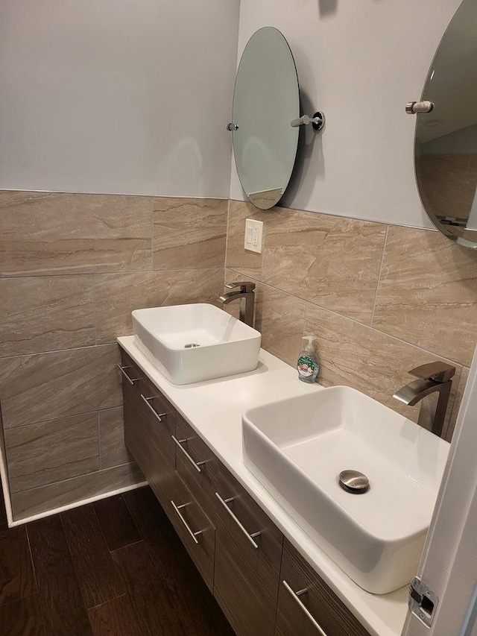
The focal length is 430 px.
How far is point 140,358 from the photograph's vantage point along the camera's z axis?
1.67 m

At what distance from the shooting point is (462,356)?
3.53 feet

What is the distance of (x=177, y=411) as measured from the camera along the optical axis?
1.38m

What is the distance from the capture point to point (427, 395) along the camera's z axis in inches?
42.3

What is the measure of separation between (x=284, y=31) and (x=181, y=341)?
1233 millimetres

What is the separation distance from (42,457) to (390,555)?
1.59 metres

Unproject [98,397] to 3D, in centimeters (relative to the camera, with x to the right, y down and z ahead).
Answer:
(-62, 35, 192)

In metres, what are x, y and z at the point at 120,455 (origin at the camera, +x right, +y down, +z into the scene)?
(-0.56, 0.65, 2.06)

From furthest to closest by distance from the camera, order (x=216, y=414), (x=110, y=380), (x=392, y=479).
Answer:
1. (x=110, y=380)
2. (x=216, y=414)
3. (x=392, y=479)

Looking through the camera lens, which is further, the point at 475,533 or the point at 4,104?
the point at 4,104

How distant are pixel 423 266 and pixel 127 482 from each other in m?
1.71

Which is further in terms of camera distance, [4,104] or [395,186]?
[4,104]

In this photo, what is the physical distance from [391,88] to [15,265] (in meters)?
1.38

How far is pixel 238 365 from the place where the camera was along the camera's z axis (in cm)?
158

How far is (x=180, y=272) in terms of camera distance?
1.95 m

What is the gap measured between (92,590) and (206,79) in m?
2.04

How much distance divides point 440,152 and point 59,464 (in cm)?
187

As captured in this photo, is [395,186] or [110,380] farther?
[110,380]

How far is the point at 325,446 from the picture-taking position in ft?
4.03

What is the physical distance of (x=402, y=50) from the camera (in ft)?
3.71

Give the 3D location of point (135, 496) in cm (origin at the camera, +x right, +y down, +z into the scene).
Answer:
(-50, 86, 210)

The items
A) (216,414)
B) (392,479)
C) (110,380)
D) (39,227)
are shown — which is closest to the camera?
(392,479)

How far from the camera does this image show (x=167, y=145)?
1760 millimetres
